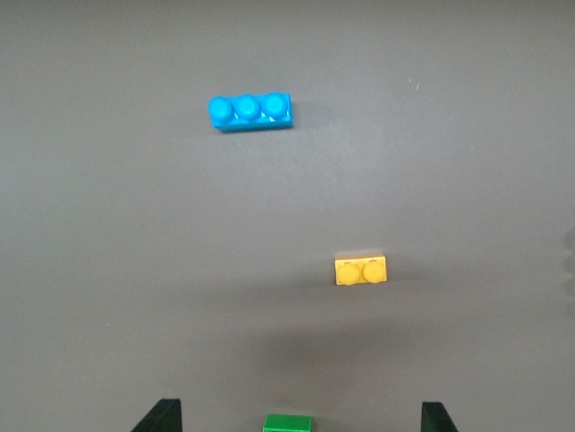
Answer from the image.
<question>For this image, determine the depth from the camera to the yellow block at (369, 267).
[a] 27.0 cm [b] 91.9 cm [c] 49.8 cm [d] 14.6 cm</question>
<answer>c</answer>
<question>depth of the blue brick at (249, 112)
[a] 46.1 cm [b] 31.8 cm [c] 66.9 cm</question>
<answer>a</answer>
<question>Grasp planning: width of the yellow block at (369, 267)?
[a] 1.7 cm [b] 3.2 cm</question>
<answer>b</answer>
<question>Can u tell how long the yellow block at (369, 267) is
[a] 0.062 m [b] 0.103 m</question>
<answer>a</answer>
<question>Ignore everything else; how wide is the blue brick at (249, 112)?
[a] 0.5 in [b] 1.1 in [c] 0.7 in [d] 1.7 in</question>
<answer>d</answer>
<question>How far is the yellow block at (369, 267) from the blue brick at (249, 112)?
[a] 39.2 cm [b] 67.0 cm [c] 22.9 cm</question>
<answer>c</answer>
